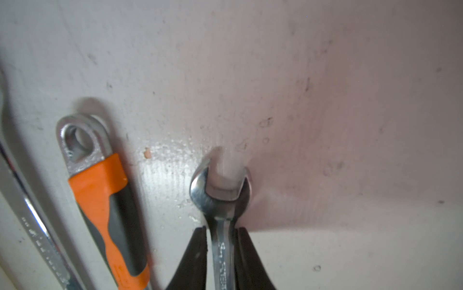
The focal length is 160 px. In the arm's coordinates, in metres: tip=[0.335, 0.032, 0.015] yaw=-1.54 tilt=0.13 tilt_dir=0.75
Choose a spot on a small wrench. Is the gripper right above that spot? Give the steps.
Small wrench: pixel (220, 191)
Where the gripper would land: (226, 237)
Offset right in the picture: about -0.003 m
Offset up in the picture: about 0.029 m
Picture right, in the arm's axes = (cos(yaw), sin(yaw)) = (cos(-1.54), sin(-1.54)) = (0.031, -1.000)
Picture up, in the arm's axes = (-sin(yaw), cos(yaw)) = (1.000, 0.031)
Move = offset right * picture right + offset up * picture up = -0.003 * (0.031, -1.000) + 0.029 * (1.000, 0.031) = (0.029, 0.004) m
Goal = tip + move = (0.335, 0.032) + (0.029, 0.004) = (0.364, 0.036) m
Length of the move = sqrt(0.029^2 + 0.004^2) = 0.029 m
Lined up (within 0.02 m)? 0.029 >= 0.02, so no
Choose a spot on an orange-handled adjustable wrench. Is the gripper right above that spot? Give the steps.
Orange-handled adjustable wrench: pixel (105, 213)
Where the gripper would land: (226, 237)
Offset right in the picture: about -0.065 m
Offset up in the picture: about 0.018 m
Picture right, in the arm's axes = (cos(yaw), sin(yaw)) = (cos(-1.54), sin(-1.54)) = (0.031, -1.000)
Picture up, in the arm's axes = (-sin(yaw), cos(yaw)) = (1.000, 0.031)
Move = offset right * picture right + offset up * picture up = -0.065 * (0.031, -1.000) + 0.018 * (1.000, 0.031) = (0.016, 0.066) m
Goal = tip + move = (0.335, 0.032) + (0.016, 0.066) = (0.351, 0.098) m
Length of the move = sqrt(0.016^2 + 0.066^2) = 0.068 m
Lined up (within 0.02 m)? 0.068 >= 0.02, so no
